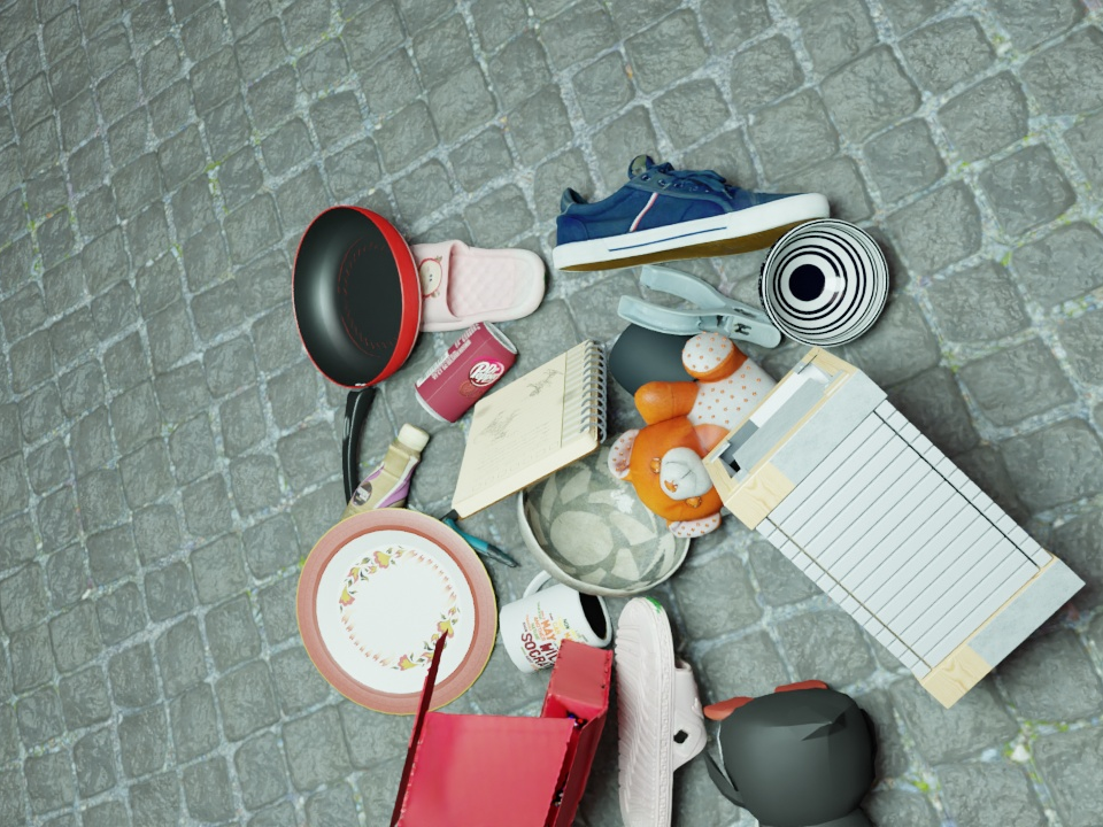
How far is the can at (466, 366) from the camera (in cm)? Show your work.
Endpoints: (503, 334), (426, 411)
True size ≈ 12.2 cm
Size in the image = √((503 − 426)² + (411 − 334)²) = 109 px
Focal length ≈ 1050 px
Distance = focal length × true size / size in the image = 1050 × 12.2 / 109 = 117.5 cm
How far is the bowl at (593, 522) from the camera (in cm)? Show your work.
Endpoints: (547, 476), (650, 589)
True size ≈ 15.4 cm
Size in the image = √((650 − 547)² + (589 − 476)²) = 153 px
Distance = focal length × true size / size in the image = 1050 × 15.4 / 153 = 105.7 cm
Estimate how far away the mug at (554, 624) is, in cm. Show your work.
Endpoints: (499, 637), (602, 600)
True size ≈ 11.2 cm
Size in the image = √((602 − 499)² + (637 − 600)²) = 109 px
Distance = focal length × true size / size in the image = 1050 × 11.2 / 109 = 107.9 cm
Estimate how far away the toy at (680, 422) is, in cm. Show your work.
Endpoints: (723, 335), (654, 514)
True size ≈ 17.9 cm
Size in the image = √((723 − 654)² + (514 − 335)²) = 192 px
Distance = focal length × true size / size in the image = 1050 × 17.9 / 192 = 97.9 cm
